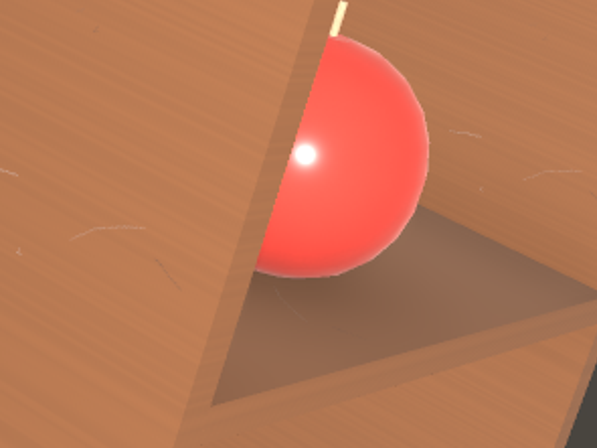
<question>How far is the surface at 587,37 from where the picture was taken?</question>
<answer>60.7 cm</answer>
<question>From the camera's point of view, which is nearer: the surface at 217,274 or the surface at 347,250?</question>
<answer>the surface at 217,274</answer>
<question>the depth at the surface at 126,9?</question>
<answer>41.0 cm</answer>
